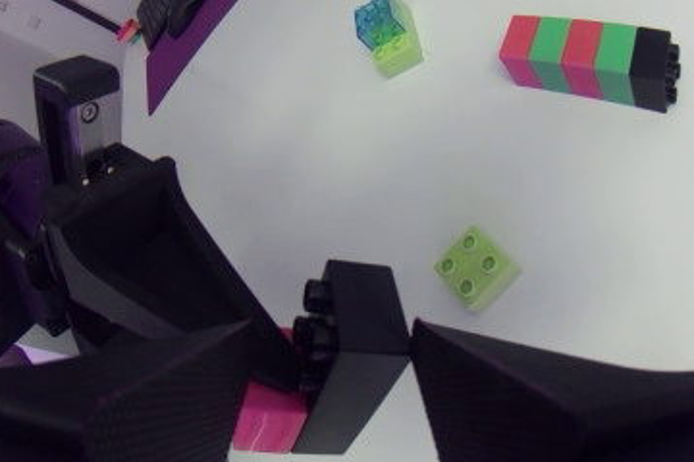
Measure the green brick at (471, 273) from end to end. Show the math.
True span ≈ 3.1 cm
Edges: (453, 292), (498, 247)
Apparent span = √((498 − 453)² + (292 − 247)²) = 64 px
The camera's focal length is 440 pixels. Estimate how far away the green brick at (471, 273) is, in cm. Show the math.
Depth = focal length × true span ÷ apparent span = 440 × 3.1 ÷ 64 = 21.3 cm
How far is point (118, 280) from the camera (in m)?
0.112
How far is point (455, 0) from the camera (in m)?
0.298
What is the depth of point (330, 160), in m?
0.334
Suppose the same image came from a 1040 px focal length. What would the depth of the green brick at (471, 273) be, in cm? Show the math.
Depth = focal length × true span ÷ apparent span = 1040 × 3.1 ÷ 64 = 50.4 cm
